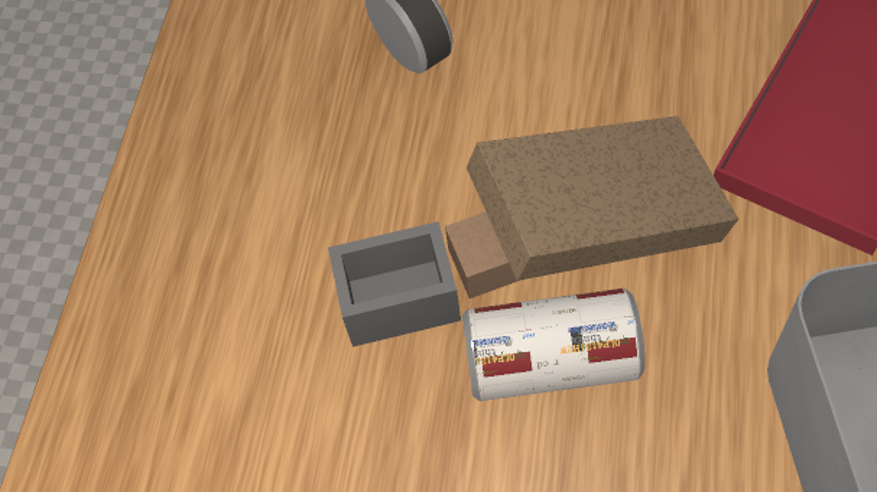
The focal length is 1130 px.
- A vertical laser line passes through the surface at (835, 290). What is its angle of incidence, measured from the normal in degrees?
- roughly 90 degrees
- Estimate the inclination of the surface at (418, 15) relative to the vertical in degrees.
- roughly 54 degrees
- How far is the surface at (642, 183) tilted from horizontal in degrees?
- roughly 20 degrees
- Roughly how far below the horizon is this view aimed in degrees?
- roughly 61 degrees
